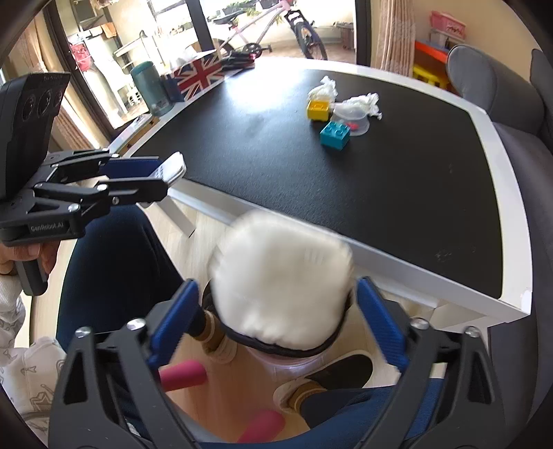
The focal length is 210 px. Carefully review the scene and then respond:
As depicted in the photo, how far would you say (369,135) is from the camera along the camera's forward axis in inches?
10.54

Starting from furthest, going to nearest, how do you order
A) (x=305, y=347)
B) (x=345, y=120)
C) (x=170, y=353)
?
(x=345, y=120)
(x=305, y=347)
(x=170, y=353)

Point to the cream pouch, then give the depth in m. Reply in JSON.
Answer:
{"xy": [282, 294], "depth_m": 0.116}

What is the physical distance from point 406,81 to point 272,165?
0.46 metres

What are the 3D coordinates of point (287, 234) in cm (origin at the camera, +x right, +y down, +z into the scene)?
(0.7, 0.6, 13.2)

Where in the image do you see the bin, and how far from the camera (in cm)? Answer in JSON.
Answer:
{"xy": [294, 362], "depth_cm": 34.1}

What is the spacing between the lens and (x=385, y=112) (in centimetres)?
29.9

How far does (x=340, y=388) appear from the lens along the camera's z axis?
15.28 inches

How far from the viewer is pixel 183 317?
8.8 centimetres

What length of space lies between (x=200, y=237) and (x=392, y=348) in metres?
0.78

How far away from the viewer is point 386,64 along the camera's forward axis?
0.93 metres

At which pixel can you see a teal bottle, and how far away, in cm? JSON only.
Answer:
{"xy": [151, 88], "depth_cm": 37.6}

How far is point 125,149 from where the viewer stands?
0.38 metres

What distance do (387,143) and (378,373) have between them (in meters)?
0.58

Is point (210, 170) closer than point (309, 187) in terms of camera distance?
No

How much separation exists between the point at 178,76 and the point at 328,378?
2.713ft

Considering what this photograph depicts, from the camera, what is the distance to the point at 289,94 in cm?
36.9

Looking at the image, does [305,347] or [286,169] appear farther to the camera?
[286,169]

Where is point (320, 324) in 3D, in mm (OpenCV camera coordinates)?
(25, 56, 109)

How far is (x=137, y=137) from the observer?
15.36 inches
